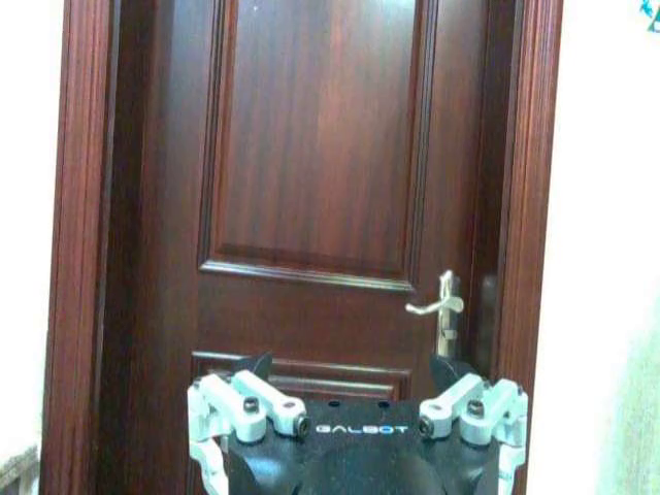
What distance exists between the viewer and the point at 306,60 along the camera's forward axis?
0.69m

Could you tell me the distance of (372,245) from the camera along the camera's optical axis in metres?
0.70

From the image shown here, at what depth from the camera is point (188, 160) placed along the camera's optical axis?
665 millimetres

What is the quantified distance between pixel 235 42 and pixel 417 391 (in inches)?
25.53

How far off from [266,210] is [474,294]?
0.44 metres

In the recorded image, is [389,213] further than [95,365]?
Yes

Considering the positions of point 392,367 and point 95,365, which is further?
point 392,367

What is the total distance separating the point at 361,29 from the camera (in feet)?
2.29

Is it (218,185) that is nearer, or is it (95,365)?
(95,365)

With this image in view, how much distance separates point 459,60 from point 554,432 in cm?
58.5

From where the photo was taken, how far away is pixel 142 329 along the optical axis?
658mm

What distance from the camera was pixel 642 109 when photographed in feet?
2.11

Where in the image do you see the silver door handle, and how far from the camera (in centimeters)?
[437, 306], 66.0 centimeters

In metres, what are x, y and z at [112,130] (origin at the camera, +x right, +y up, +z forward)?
(-0.374, 0.144, 0.566)

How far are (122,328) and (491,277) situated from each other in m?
0.69

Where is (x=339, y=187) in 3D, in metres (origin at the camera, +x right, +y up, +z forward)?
(0.010, 0.090, 0.693)

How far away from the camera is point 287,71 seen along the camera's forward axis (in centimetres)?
68.5

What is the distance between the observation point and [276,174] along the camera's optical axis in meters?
0.68
